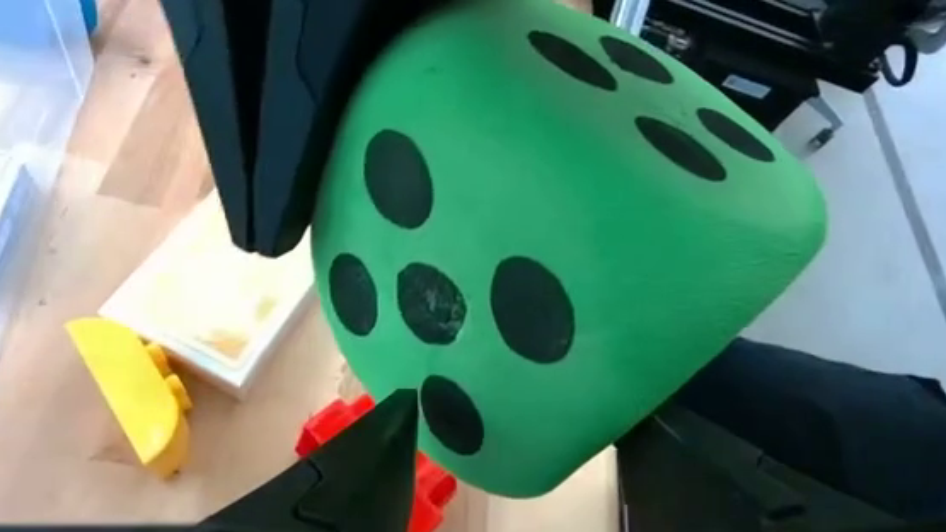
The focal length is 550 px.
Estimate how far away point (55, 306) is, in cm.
23.9
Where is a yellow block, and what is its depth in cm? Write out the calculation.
Position in the image: (142, 384)
Edge pixels: (102, 316), (183, 464)
Span in the image = √((183 − 102)² + (464 − 316)²) = 169 px
Actual span ≈ 6.7 cm
Depth = focal length × actual span / span in the image = 550 × 6.7 / 169 = 21.8 cm
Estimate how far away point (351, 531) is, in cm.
6.3
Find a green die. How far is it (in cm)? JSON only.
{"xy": [576, 256], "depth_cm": 7.1}
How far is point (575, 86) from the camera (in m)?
0.07
